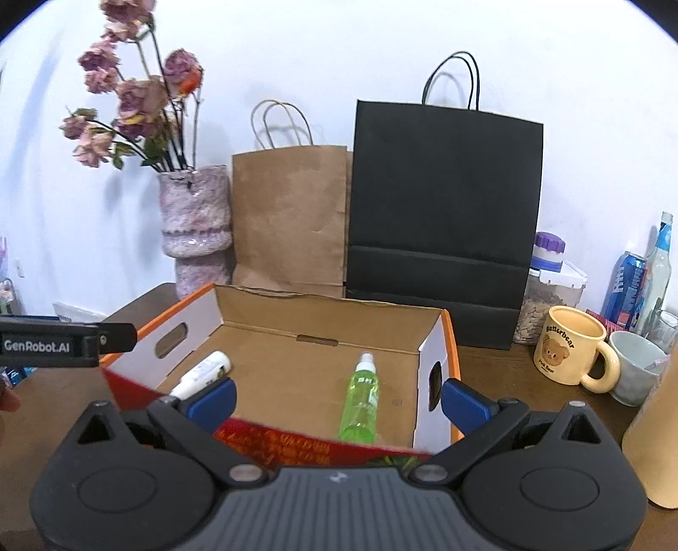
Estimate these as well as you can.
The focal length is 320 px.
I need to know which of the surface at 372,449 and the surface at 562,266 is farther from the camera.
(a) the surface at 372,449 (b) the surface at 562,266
(b) the surface at 562,266
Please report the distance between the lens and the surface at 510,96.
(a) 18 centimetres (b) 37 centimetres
(b) 37 centimetres
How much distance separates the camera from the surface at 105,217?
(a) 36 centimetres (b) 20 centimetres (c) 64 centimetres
(c) 64 centimetres
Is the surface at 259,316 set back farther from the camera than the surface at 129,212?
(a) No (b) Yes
(a) No
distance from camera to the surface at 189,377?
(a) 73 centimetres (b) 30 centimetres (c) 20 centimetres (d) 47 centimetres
(b) 30 centimetres
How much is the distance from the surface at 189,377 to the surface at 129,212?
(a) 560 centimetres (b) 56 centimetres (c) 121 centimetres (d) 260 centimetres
(b) 56 centimetres
